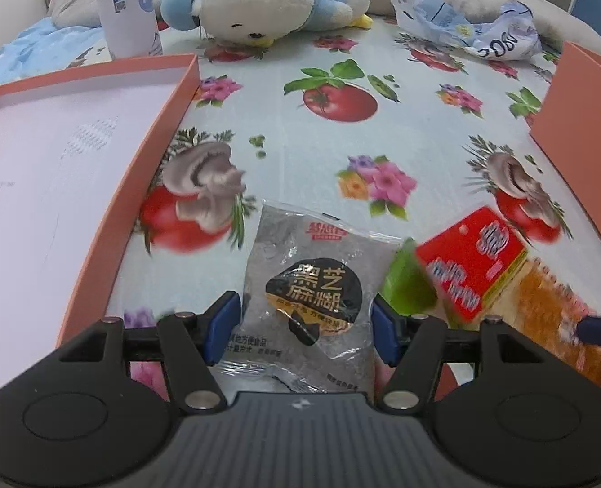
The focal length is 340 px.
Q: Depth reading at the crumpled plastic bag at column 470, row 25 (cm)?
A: The depth is 40.2 cm.
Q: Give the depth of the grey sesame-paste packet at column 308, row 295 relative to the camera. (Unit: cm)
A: That's 14.5 cm.
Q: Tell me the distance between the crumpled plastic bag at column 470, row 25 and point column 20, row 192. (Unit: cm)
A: Best guess: 62.5 cm.
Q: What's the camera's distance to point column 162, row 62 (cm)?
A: About 28.4 cm.
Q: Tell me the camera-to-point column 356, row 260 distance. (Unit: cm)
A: I'd estimate 15.7 cm.
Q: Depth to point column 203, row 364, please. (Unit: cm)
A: I'd estimate 7.3 cm.
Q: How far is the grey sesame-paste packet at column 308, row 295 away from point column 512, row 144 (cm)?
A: That's roughly 27.3 cm.
